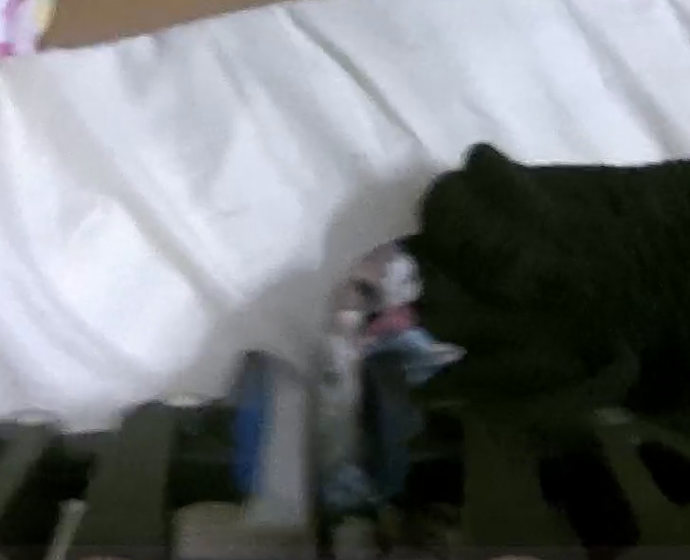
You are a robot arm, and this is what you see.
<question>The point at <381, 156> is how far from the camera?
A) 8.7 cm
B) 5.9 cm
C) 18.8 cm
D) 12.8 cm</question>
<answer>C</answer>
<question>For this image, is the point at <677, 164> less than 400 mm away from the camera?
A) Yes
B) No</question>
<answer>A</answer>
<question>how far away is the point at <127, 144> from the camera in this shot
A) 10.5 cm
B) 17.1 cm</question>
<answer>B</answer>
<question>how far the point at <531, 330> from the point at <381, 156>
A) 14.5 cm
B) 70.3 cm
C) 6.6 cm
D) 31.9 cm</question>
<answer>C</answer>
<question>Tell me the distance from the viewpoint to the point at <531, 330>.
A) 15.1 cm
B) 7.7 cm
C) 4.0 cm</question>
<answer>A</answer>
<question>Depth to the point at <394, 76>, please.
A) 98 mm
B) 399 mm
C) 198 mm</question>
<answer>C</answer>
